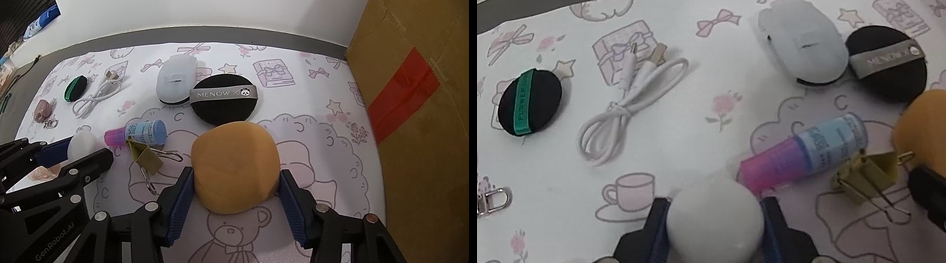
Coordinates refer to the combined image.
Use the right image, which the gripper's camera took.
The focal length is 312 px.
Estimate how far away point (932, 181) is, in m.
0.111
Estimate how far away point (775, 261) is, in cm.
8.5
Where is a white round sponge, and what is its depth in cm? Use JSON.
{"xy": [716, 228], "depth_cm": 10.2}
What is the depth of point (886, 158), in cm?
10.6
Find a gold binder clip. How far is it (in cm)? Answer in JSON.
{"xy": [868, 179], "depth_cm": 11.2}
